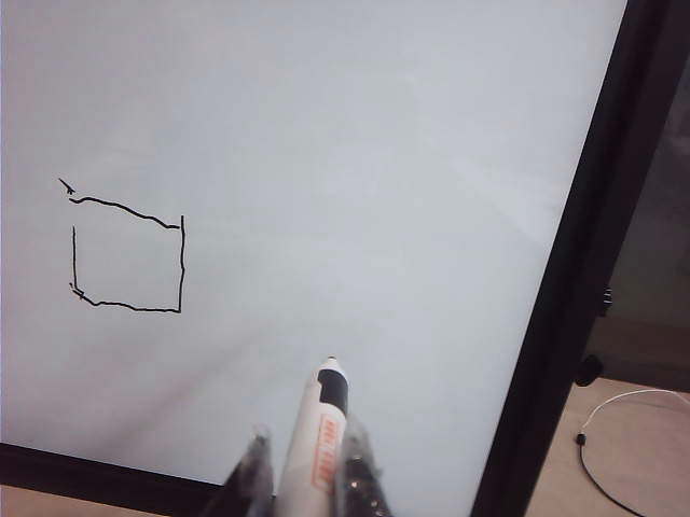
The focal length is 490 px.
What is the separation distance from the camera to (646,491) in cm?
144.8

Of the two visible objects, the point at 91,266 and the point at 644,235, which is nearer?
the point at 91,266

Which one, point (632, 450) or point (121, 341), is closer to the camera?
point (121, 341)

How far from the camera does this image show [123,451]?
0.419 meters

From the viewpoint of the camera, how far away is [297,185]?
13.11 inches

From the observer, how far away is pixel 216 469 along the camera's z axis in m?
0.417

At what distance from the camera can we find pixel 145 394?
398 mm

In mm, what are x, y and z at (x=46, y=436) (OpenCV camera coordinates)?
(-260, 154, 420)

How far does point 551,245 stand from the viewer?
331 mm

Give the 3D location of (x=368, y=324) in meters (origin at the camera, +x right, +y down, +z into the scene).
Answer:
(0.013, 0.050, 0.362)

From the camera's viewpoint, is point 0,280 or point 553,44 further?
point 0,280

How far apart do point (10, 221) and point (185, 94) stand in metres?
0.168

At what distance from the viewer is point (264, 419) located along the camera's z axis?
397 millimetres

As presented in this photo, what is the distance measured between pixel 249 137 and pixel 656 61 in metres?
0.247

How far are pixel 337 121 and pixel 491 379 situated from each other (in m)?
0.218

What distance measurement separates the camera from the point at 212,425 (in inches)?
15.85

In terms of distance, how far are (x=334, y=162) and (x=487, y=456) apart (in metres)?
0.258

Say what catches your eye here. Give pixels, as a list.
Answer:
- pen (318, 431)
